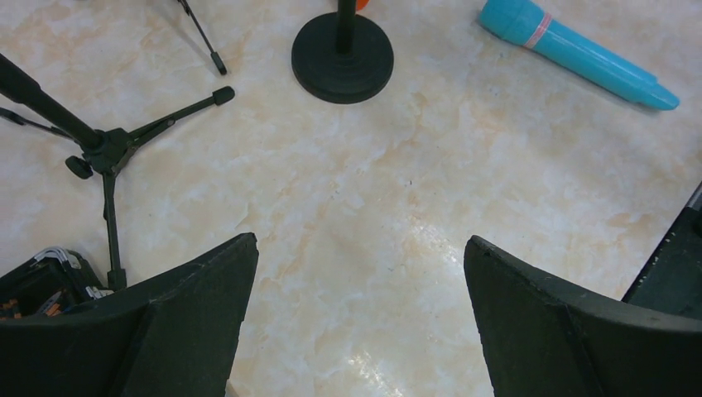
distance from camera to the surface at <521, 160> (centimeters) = 37
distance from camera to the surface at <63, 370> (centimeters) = 6
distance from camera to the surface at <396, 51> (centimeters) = 40
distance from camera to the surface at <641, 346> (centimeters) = 5
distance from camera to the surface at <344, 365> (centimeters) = 30
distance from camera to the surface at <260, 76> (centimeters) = 38
